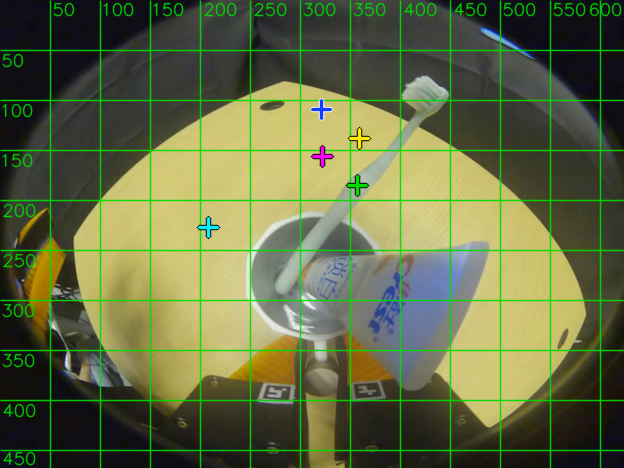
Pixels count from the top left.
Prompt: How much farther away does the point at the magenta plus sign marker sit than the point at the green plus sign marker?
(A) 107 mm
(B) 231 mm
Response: B

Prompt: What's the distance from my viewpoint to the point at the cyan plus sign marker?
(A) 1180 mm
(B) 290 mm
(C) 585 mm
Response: B

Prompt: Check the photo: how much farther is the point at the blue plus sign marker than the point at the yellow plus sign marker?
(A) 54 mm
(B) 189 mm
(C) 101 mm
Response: A

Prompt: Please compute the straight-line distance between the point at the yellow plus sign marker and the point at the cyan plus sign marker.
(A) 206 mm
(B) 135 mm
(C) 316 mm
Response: C

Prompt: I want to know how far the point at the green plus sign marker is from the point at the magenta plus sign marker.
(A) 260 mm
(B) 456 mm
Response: A

